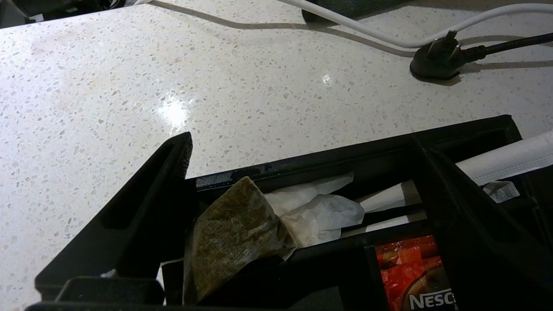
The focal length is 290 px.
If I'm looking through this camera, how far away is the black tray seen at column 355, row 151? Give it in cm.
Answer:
~11.9 centimeters.
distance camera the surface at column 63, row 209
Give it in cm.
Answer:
~20.0 centimeters.
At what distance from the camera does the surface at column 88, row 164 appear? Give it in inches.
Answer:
~8.4 inches.
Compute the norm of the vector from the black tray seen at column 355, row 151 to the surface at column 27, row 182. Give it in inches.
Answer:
~9.2 inches.
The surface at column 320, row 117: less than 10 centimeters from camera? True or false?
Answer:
False.
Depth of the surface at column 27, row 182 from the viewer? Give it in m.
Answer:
~0.207 meters.
